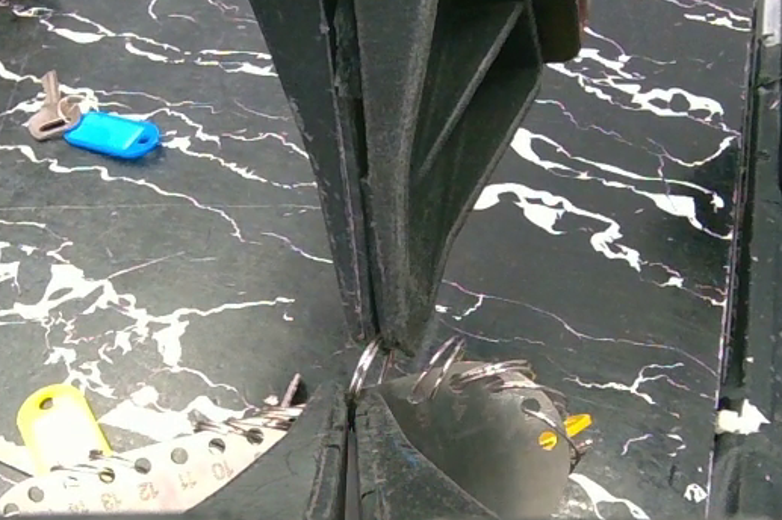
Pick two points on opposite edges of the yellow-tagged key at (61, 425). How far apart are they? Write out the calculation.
Actual span ≈ 2.2 cm
Endpoints: (23, 438), (92, 415)
Span in pixels = √((92 - 23)² + (438 - 415)²) = 73 px
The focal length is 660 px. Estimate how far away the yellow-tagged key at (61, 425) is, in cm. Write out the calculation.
Distance = focal length × actual span / span in pixels = 660 × 2.2 / 73 = 19.9 cm
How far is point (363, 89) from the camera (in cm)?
12.1
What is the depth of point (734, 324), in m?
0.25
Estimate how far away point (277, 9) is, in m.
0.12
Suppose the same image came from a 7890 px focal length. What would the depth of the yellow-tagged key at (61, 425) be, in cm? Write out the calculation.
Distance = focal length × actual span / span in pixels = 7890 × 2.2 / 73 = 237.8 cm
